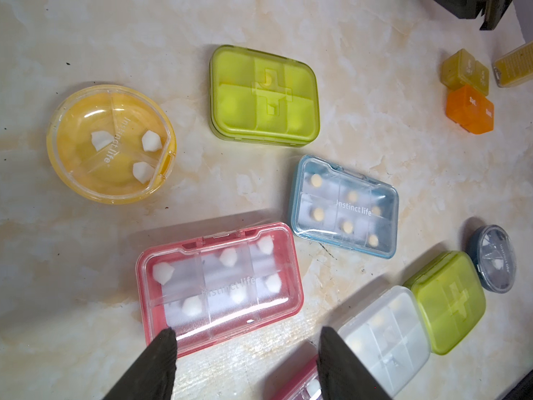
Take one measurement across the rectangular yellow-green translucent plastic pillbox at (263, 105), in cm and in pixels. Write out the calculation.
Actual size ≈ 7.3 cm
Opposite edges: (260, 142), (269, 53)
Size in the image = √((269 - 260)² + (142 - 53)²) = 89 px
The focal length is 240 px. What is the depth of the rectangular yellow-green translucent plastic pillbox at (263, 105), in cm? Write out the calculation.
Distance = focal length × actual size / size in the image = 240 × 7.3 / 89 = 19.7 cm
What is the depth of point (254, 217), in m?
0.204
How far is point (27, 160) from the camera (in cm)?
15.3
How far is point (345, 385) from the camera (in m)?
0.071
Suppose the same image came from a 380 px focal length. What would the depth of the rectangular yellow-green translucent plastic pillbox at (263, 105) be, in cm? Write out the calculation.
Distance = focal length × actual size / size in the image = 380 × 7.3 / 89 = 31.2 cm
